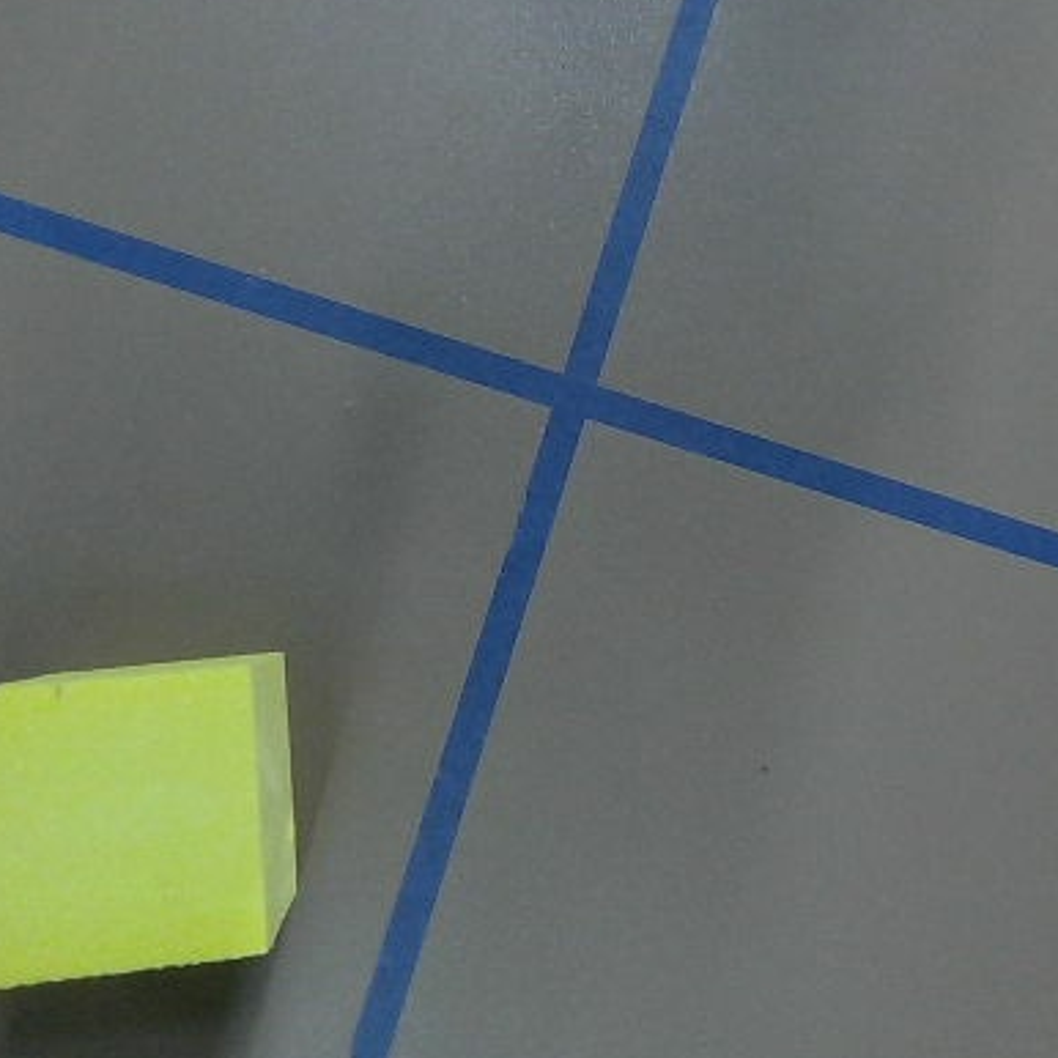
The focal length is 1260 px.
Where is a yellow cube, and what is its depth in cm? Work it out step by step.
Location: (135, 818)
Edge pixels: (115, 669), (144, 972)
Apparent size = √((144 - 115)² + (972 - 669)²) = 304 px
Real size ≈ 6.4 cm
Depth = focal length · real size / apparent size = 1260 · 6.4 / 304 = 26.5 cm
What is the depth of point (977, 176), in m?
0.380
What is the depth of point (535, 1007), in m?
0.334
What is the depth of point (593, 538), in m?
0.352
